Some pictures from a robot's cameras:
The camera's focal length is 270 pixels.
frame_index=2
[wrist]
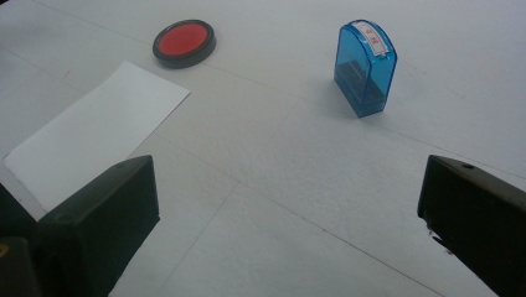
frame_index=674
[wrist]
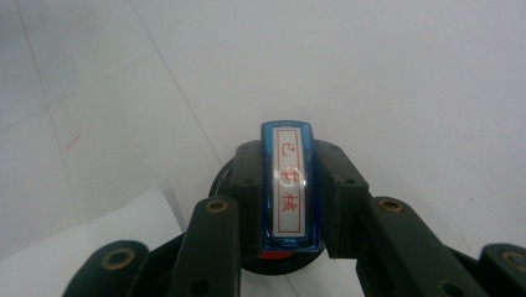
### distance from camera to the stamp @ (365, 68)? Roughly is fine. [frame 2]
approximately 179 mm

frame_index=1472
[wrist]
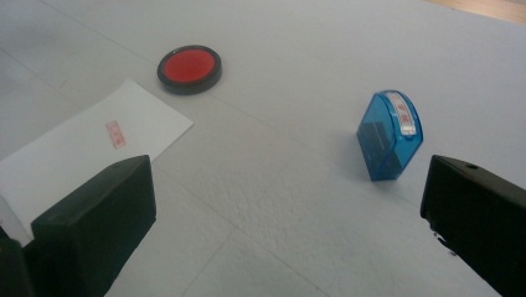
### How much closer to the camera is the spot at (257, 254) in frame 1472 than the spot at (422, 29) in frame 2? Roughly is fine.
68 mm

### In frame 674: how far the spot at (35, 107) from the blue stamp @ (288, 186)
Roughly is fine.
approximately 220 mm

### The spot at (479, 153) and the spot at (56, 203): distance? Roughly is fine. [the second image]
approximately 259 mm

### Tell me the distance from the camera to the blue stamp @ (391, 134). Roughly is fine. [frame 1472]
approximately 182 mm

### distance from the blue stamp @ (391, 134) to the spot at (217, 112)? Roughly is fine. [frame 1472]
approximately 159 mm

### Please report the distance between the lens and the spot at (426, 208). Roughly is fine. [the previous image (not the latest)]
approximately 145 mm

